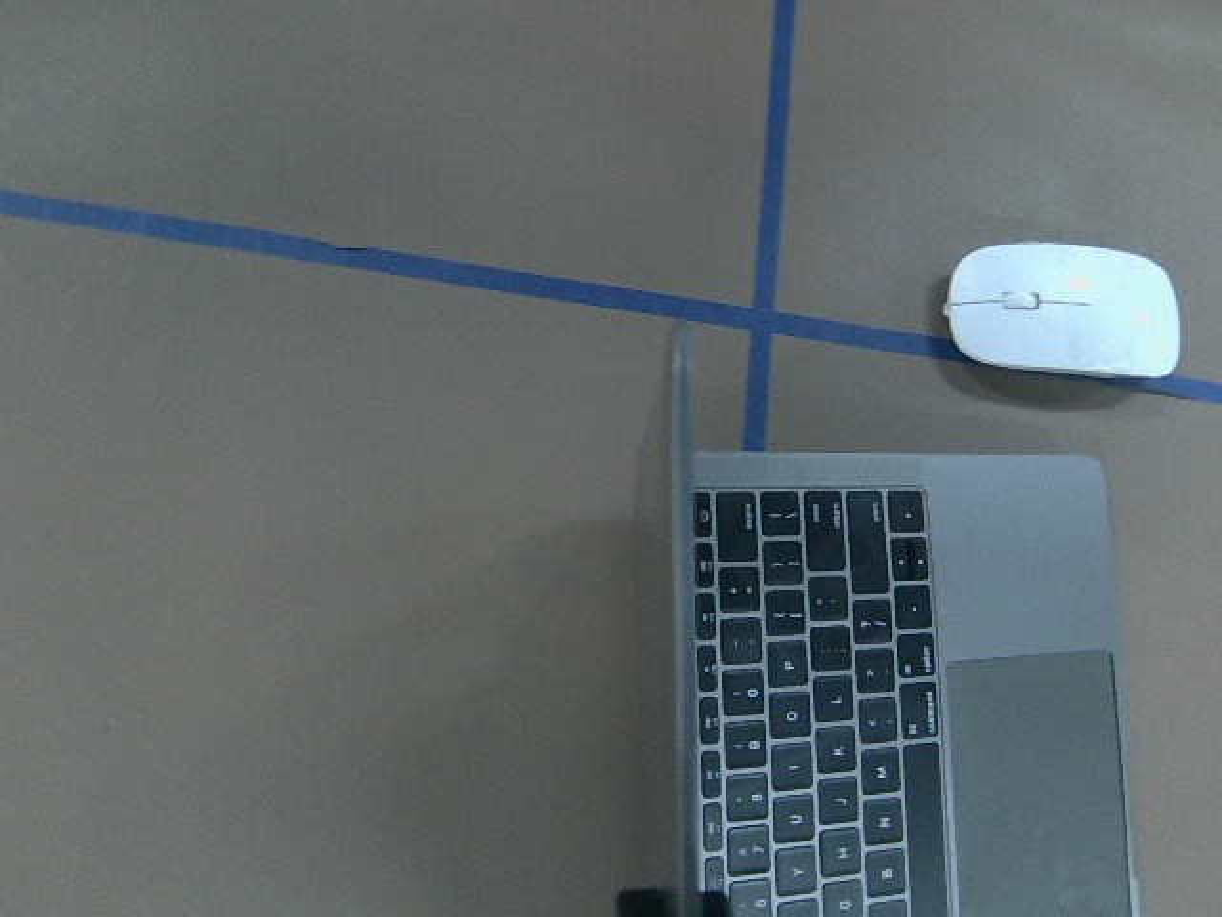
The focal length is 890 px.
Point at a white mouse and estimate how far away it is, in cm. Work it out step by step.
Position in the image: (1083, 310)
Edges: (947, 297), (1179, 319)
Size in the image = √((1179 − 947)² + (319 − 297)²) = 233 px
Physical size ≈ 10.6 cm
Depth = focal length × physical size ÷ size in the image = 890 × 10.6 ÷ 233 = 40.5 cm
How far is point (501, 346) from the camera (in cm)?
37.0
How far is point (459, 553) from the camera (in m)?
0.355
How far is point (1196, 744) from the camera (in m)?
0.383
